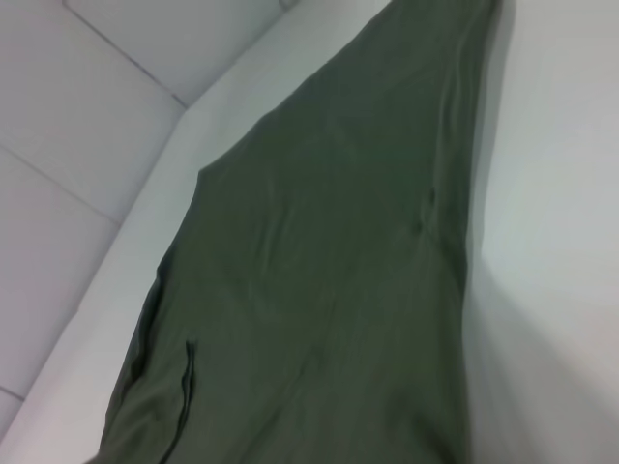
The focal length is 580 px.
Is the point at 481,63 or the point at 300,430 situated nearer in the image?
the point at 300,430

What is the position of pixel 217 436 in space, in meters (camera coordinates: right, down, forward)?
(-0.071, 0.146, 0.427)

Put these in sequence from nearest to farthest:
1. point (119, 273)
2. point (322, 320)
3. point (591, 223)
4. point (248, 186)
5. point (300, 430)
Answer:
point (591, 223) → point (300, 430) → point (322, 320) → point (248, 186) → point (119, 273)

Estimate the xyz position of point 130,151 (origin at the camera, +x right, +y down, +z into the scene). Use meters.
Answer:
(-0.409, -0.185, 1.303)

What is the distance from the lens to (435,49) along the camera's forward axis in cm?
54.4

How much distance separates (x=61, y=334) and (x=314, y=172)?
0.697 meters

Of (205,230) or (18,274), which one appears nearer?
(205,230)

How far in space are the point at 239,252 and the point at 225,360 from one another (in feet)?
0.499

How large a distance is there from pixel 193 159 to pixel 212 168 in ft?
0.553

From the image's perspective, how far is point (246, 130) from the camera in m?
0.904

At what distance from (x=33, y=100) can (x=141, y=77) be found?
0.892 ft

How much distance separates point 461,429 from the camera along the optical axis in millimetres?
278

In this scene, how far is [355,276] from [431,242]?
6.6cm

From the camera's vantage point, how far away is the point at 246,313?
20.23 inches

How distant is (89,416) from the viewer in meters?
0.673

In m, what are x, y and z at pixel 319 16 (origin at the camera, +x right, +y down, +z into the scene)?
(0.008, -0.356, 0.961)

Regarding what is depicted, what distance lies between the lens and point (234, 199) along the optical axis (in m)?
0.742

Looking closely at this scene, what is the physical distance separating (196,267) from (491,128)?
1.326 feet

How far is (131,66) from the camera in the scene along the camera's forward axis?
135.7 centimetres

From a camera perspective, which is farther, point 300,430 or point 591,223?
point 300,430

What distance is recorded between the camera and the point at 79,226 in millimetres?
1161

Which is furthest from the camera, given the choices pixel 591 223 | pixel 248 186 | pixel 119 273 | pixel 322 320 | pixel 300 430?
pixel 119 273

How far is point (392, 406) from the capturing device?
1.021ft
